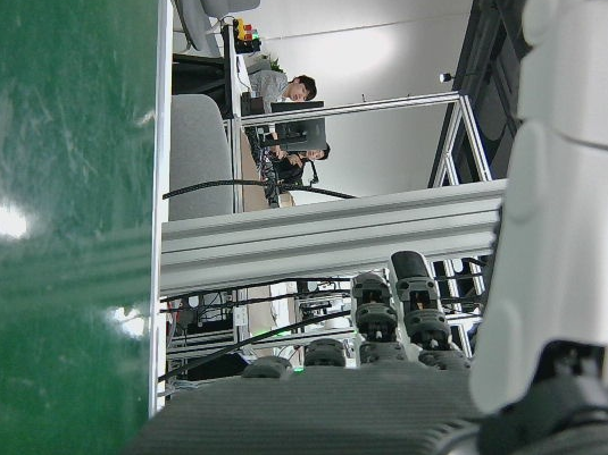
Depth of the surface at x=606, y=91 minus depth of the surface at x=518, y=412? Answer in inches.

approximately 1.2 inches

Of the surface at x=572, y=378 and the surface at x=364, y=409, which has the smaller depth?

the surface at x=572, y=378

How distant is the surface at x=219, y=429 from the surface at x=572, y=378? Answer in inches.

approximately 4.9 inches

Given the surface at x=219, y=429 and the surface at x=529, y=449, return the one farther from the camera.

the surface at x=219, y=429

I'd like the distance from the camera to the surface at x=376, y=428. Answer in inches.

approximately 7.3 inches

